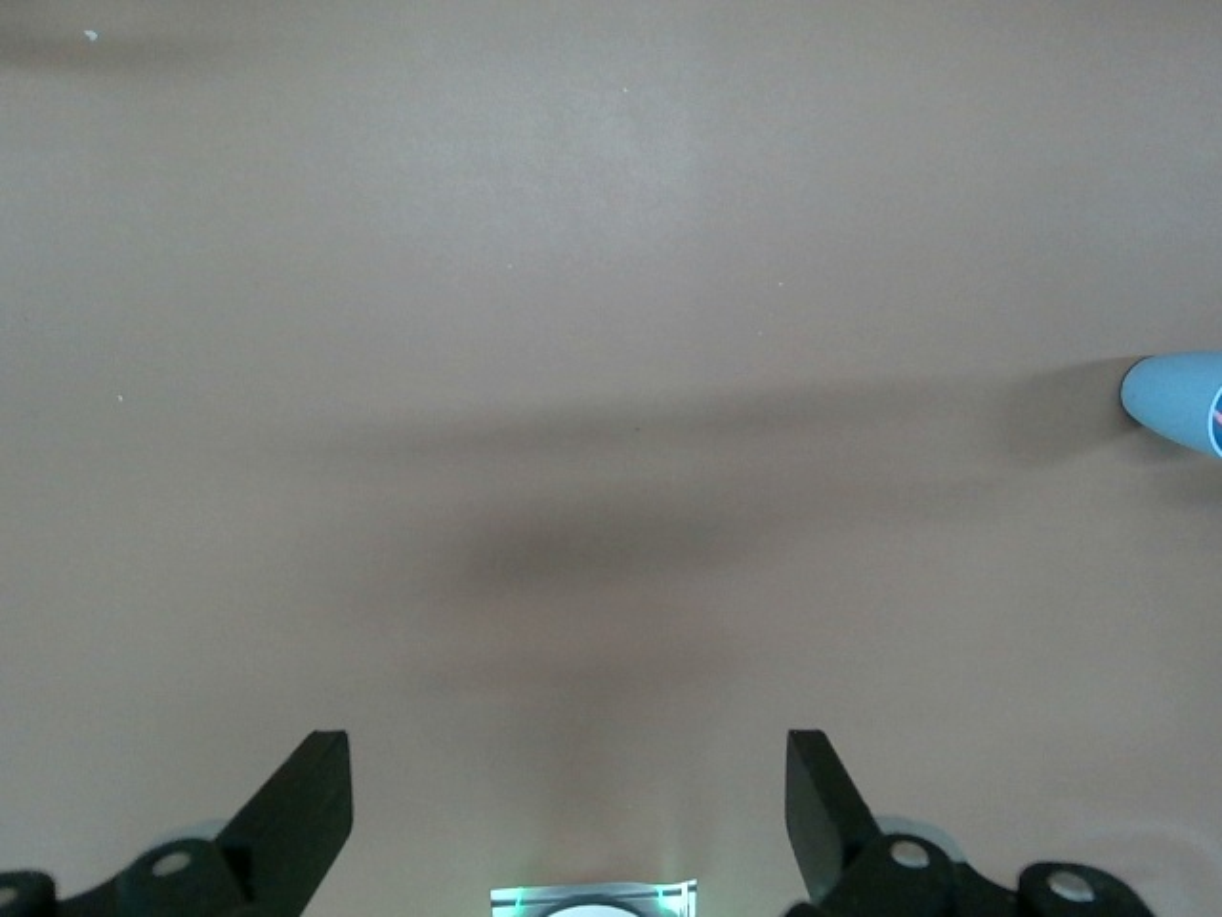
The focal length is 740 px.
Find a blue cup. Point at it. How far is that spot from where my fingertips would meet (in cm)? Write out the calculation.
Where the fingertips would meet: pixel (570, 746), depth ≈ 16.4 cm
Blue cup: pixel (1169, 392), depth ≈ 53.7 cm
Ahead = object depth - fingertip depth = 53.7 - 16.4 = 37.3 cm
Right of the fingertips ≈ 41.5 cm
Down from the fingertips ≈ -11.7 cm
Straight-line distance = √(ahead² + right² + down²) = √(37.3² + 41.5² + (-11.7)²) = 57.0 cm
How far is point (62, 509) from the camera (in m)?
0.571
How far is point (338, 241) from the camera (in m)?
0.522
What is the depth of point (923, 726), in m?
0.664
